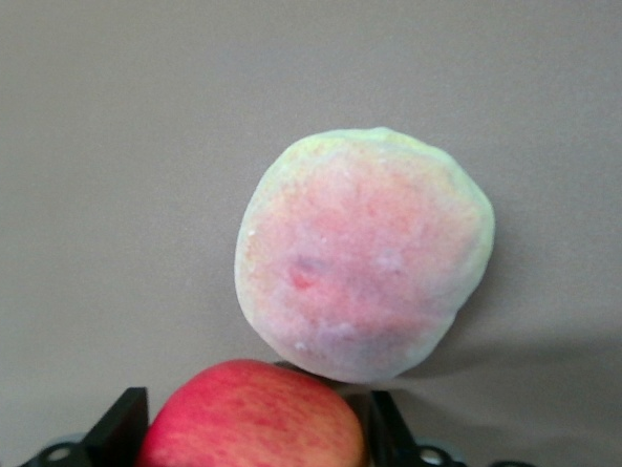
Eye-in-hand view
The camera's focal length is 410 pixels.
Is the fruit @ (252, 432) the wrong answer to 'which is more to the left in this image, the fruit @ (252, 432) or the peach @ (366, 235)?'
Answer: no
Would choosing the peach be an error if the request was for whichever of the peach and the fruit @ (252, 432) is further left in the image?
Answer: yes
